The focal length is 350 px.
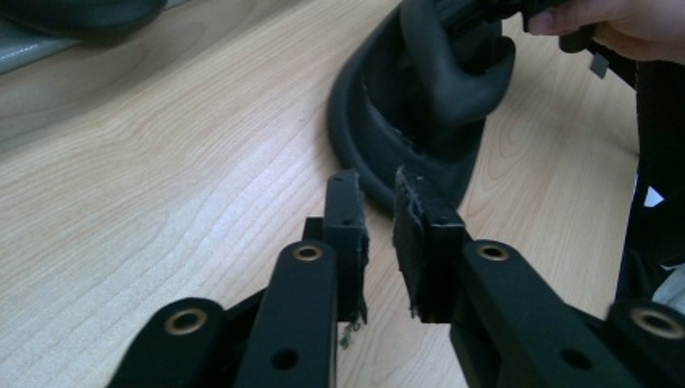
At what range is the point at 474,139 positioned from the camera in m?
0.248

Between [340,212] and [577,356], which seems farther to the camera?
[340,212]

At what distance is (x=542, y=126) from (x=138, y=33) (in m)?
0.332

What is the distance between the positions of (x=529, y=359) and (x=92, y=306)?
0.165 metres

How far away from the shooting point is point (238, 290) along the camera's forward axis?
0.169 metres

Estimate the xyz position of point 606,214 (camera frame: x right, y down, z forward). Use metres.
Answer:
(0.228, 0.017, 0.300)

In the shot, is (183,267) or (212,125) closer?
(183,267)

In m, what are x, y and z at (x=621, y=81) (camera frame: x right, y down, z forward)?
(0.347, -0.140, 0.433)

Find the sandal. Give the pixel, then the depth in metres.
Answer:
(404, 105), 0.237 metres

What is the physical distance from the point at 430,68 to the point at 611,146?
0.273m

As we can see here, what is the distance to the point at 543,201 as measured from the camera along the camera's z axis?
0.913 feet

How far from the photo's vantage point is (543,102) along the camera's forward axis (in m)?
0.344

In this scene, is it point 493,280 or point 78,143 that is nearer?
point 493,280

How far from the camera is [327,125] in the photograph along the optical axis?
0.233 meters

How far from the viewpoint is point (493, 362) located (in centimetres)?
6.6

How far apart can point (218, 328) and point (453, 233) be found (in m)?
0.052

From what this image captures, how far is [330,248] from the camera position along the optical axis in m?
0.075

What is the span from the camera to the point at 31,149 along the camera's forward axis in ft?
0.538
